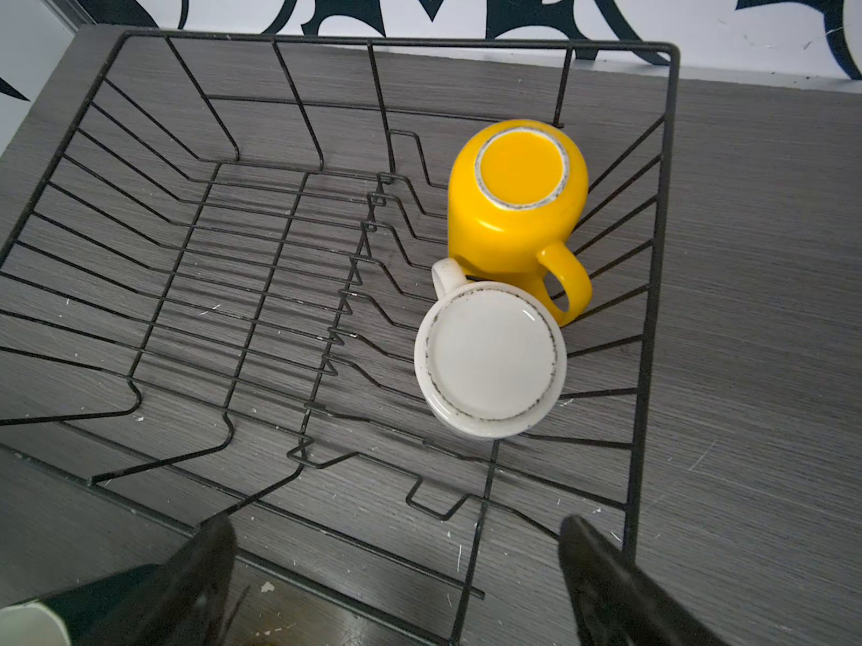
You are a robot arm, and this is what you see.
How wide is the white mug seen at (488, 342) from the gripper's point of view?
[A] 127 mm
[B] 81 mm
B
how far away is the yellow mug seen at (516, 189) from the camera in this shot
[A] 109 mm
[B] 202 mm
B
